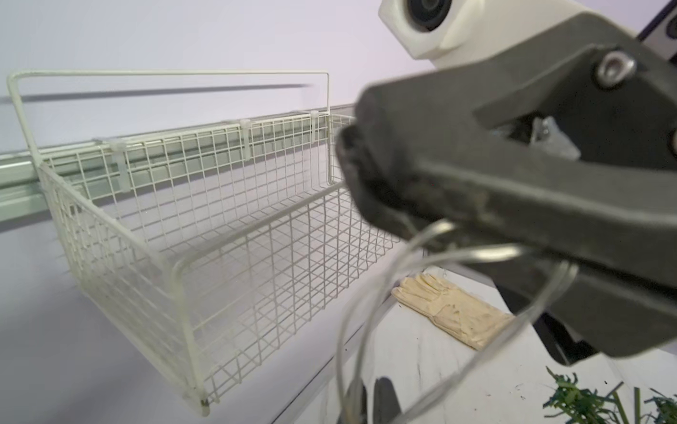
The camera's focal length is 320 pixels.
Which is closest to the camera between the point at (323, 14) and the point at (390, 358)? The point at (323, 14).
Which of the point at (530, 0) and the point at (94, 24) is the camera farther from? The point at (94, 24).
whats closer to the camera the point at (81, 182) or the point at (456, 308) The point at (81, 182).
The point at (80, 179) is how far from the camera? Approximately 224 mm.
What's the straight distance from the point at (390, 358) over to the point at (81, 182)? Approximately 500 mm.
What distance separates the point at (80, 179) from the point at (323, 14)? Approximately 293 mm.
